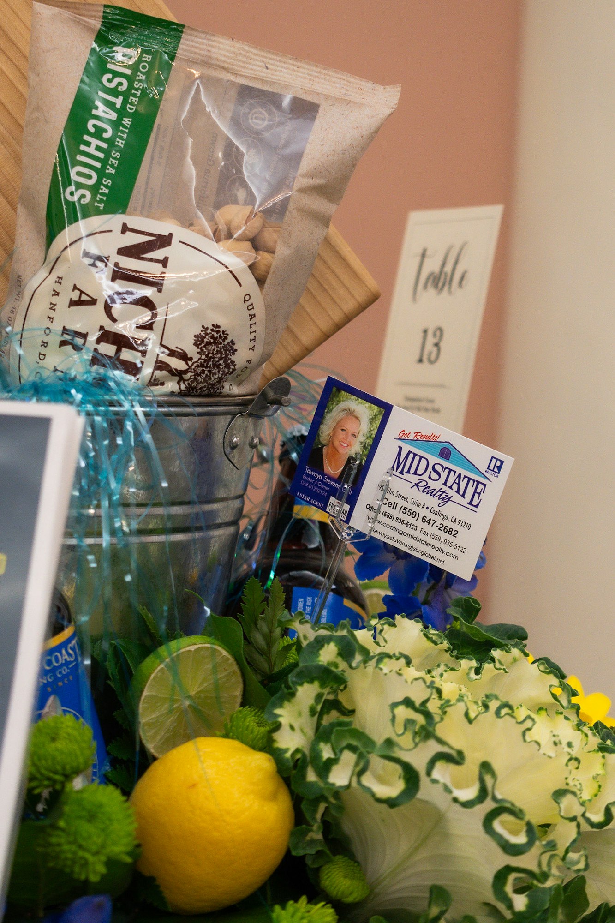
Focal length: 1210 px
- Find the true width of the lemon near (211,822). Measure in cm. Answer in JSON.
- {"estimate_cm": 6.9}
- How far is the metal bucket near (175,527) from where the picture was taken in cm? Answer in JSON.
- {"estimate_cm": 57.7}
- The lemon near (211,822) is how far from the metal bucket near (175,527) in cm? Answer in JSON.
- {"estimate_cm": 15.6}
